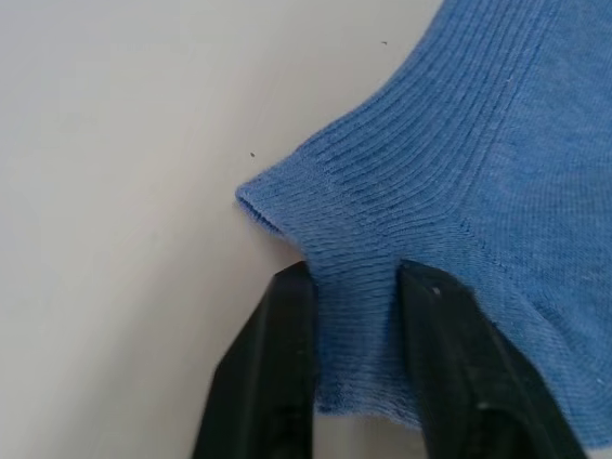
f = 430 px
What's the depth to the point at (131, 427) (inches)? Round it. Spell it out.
three inches
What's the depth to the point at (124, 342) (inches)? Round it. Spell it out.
four inches
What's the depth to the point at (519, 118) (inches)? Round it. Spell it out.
four inches
